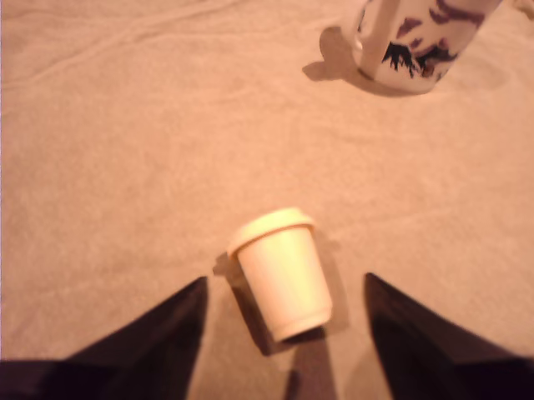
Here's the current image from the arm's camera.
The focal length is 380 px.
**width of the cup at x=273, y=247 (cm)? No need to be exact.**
3 centimeters

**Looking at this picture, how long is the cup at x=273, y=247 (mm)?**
42 millimeters

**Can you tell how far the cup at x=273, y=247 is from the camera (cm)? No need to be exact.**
14 centimeters

